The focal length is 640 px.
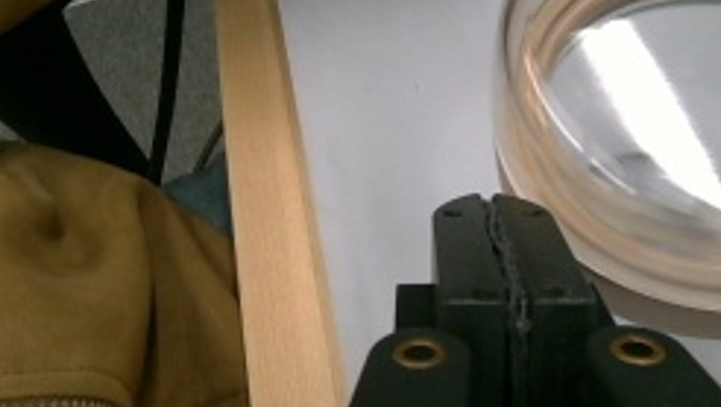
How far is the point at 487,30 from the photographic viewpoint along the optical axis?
23.8 cm

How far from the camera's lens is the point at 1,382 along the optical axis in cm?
20.1

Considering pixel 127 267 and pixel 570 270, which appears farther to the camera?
pixel 127 267

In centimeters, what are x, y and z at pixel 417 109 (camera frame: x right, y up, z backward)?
(2.1, 3.4, -23.2)

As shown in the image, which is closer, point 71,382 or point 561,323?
point 561,323

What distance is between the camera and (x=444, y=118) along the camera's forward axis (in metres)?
0.227

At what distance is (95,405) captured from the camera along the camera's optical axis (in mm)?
209

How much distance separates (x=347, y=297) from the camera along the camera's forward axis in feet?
0.691

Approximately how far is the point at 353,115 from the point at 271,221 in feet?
0.161

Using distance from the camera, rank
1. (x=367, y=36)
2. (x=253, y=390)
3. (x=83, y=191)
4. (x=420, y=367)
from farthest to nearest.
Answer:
(x=83, y=191) → (x=367, y=36) → (x=253, y=390) → (x=420, y=367)

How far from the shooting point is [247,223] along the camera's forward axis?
238 mm

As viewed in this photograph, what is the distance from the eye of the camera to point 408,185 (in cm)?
22.0

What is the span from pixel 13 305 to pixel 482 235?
0.186 m

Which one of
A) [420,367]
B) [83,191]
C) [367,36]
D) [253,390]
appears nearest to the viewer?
[420,367]

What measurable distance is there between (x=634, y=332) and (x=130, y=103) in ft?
4.345

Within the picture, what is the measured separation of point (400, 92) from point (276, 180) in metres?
0.056

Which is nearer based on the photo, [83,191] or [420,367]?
[420,367]

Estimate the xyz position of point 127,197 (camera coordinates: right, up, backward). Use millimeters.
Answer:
(-106, 3, -306)

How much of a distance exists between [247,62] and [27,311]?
12.2 cm

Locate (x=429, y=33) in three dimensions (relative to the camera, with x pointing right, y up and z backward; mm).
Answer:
(27, 66, -245)

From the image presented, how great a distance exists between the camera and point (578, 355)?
0.072m

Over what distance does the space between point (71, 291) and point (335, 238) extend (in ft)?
0.321

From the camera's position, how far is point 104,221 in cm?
29.2
